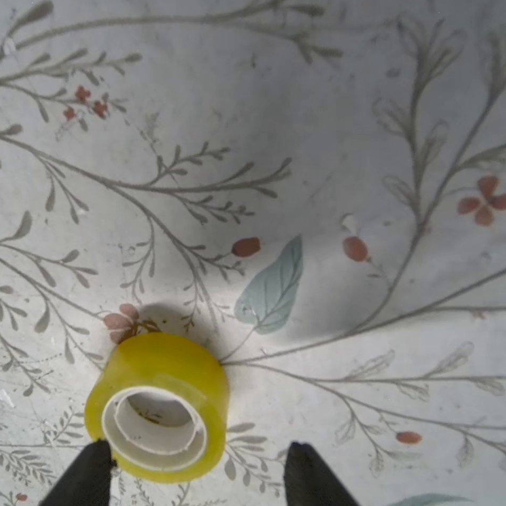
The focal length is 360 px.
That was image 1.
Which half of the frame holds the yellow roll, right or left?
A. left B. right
A.
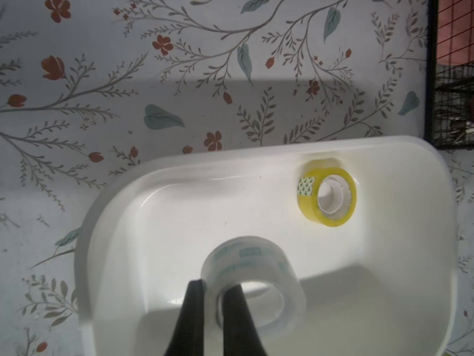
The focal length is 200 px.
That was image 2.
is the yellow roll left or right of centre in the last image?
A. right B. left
A.
